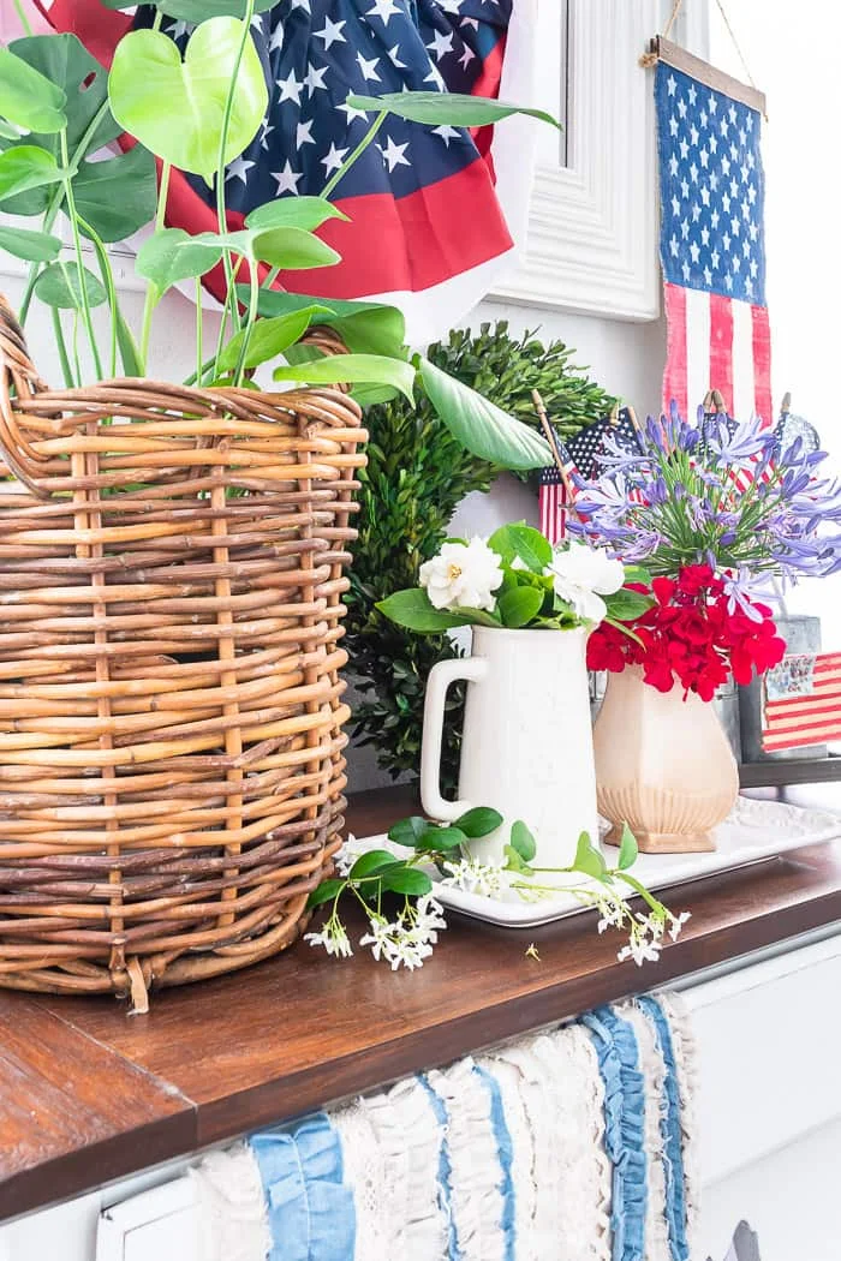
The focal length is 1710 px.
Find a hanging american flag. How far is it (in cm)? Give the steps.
Pixel: (711, 247)
Edge pixels: (698, 81), (732, 413)
Size in pixels = sqrt((732 - 698)^2 + (413 - 81)^2) = 334 px
Actual size: about 43.1 cm
Depth = focal length * actual size / size in pixels = 1710 * 43.1 / 334 = 220.7 cm
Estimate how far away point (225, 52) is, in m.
1.10
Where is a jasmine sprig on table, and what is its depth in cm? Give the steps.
Pixel: (482, 882)
Edge pixels: (315, 889), (686, 915)
Size in pixels = sqrt((686 - 315)^2 + (915 - 889)^2) = 372 px
Actual size: about 28.3 cm
Depth = focal length * actual size / size in pixels = 1710 * 28.3 / 372 = 130.1 cm
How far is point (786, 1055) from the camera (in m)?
1.37
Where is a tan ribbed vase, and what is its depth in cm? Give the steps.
Pixel: (662, 765)
Edge pixels: (627, 669), (693, 852)
Size in pixels = sqrt((693 - 627)^2 + (852 - 669)^2) = 195 px
Actual size: about 16.9 cm
Depth = focal length * actual size / size in pixels = 1710 * 16.9 / 195 = 148.2 cm
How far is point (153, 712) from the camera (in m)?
1.13
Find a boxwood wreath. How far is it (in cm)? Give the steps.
Pixel: (425, 513)
Edge pixels: (361, 740), (505, 321)
Size in pixels = sqrt((505 - 361)^2 + (740 - 321)^2) = 443 px
Actual size: about 43.4 cm
Depth = focal length * actual size / size in pixels = 1710 * 43.4 / 443 = 167.5 cm
